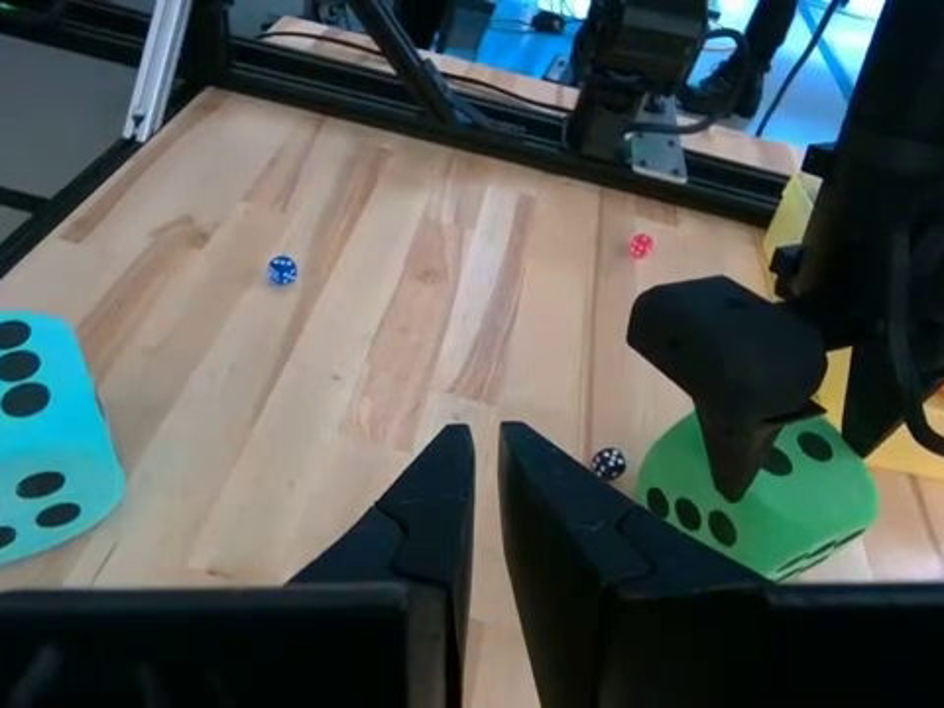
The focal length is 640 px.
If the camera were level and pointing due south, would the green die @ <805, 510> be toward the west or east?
west
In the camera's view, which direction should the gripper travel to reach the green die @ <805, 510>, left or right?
right
